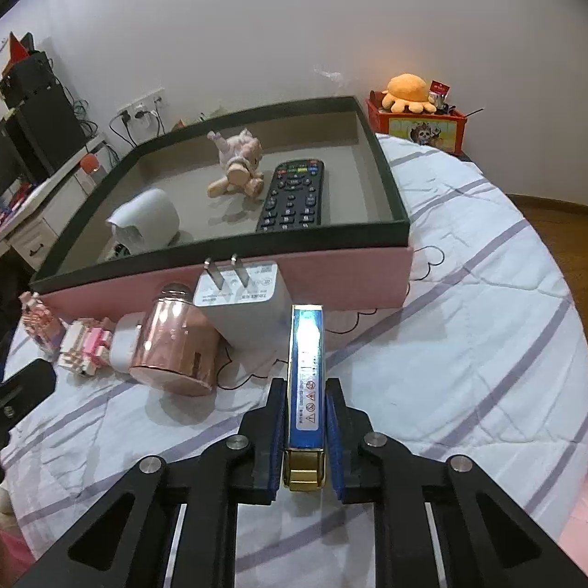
Would a finger opening of 3 centimeters be wide enough for the blue harmonica? (yes/no) yes
Relative to the black remote, is the blue harmonica farther from or closer to the camera? closer
Looking at the black remote, would the white adapter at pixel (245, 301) have to come closer to the camera or go farther from it to end up there? farther
Tell me whether the black remote needs to go down or up in the image to reach the white adapter. down
In the image, should the white adapter move up or down to reach the blue harmonica? down
